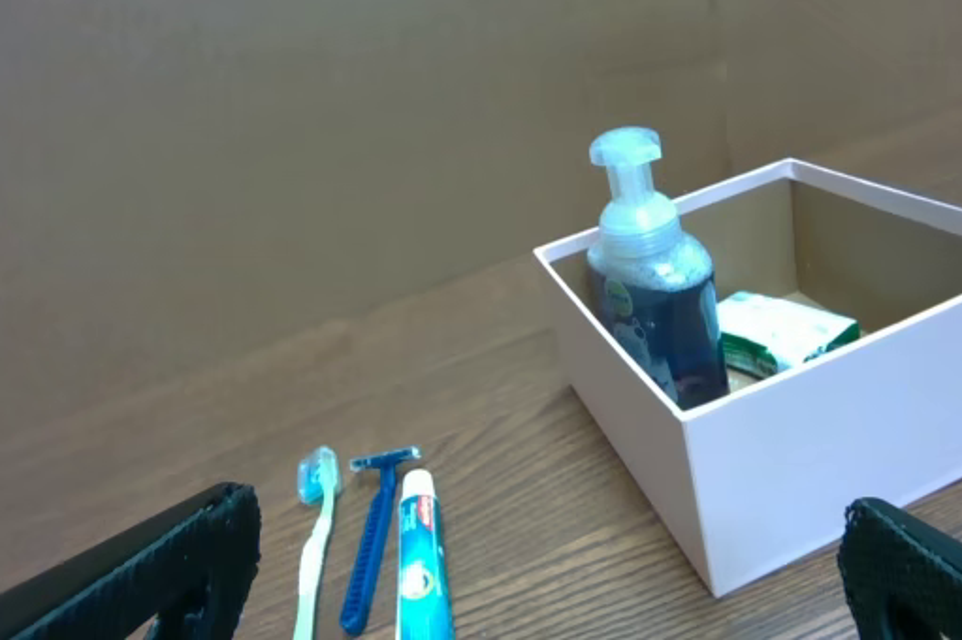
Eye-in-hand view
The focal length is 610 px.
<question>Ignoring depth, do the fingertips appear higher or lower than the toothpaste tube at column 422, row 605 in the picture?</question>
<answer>higher</answer>
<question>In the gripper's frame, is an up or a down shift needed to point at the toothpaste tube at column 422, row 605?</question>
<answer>down</answer>
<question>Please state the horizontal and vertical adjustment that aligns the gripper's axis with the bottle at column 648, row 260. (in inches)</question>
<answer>right by 1.9 and down by 1.5</answer>
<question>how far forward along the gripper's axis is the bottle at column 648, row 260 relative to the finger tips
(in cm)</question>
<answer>20.0</answer>
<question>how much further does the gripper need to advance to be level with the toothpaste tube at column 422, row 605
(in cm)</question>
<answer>11.4</answer>
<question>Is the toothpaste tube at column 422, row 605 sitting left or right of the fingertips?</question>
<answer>left</answer>
